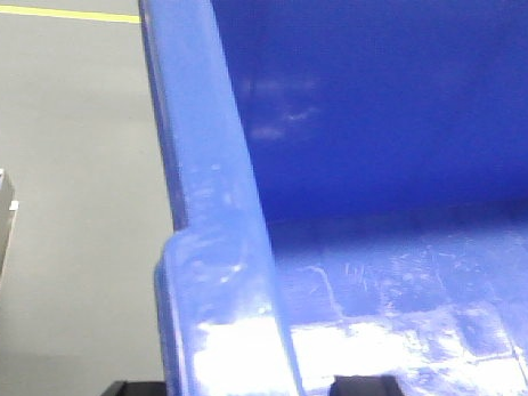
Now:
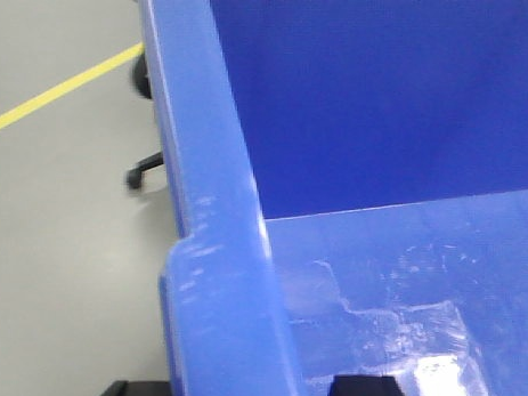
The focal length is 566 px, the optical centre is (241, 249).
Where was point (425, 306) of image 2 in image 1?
[419, 313]
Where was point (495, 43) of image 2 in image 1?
[490, 50]
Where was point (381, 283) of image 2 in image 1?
[375, 290]
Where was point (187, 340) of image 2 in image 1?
moved
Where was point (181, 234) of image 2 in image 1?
moved
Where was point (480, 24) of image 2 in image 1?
[475, 31]
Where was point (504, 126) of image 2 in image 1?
[500, 132]
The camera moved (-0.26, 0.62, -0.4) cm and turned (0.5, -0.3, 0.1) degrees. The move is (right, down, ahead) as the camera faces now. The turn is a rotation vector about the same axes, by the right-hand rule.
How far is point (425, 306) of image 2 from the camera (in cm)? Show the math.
Match in image 1: (419, 313)
Lens distortion: small
With the camera's turn undone = (419, 313) rotated by (-0.5, 0.3, -0.1) degrees = (423, 318)
Parallax in y = 318 - 306 = 12 px
Pixels from centre = 318 - 249 = 69 px
Depth = (focal length * move down - pixels from centre * move ahead) / parallax = (566 * 0.62 - 69 * (-0.4)) / 12 = (350.92 - (-27.6)) / 12 = 378.52 / 12 = 31.5 cm
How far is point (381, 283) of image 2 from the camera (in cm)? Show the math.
Match in image 1: (375, 290)
Lens distortion: small
With the camera's turn undone = (375, 290) rotated by (-0.5, 0.3, -0.1) degrees = (378, 295)
Parallax in y = 295 - 283 = 12 px
Pixels from centre = 295 - 249 = 46 px
Depth = (focal length * move down - pixels from centre * move ahead) / parallax = (566 * 0.62 - 46 * (-0.4)) / 12 = (350.92 - (-18.4)) / 12 = 369.32 / 12 = 30.8 cm
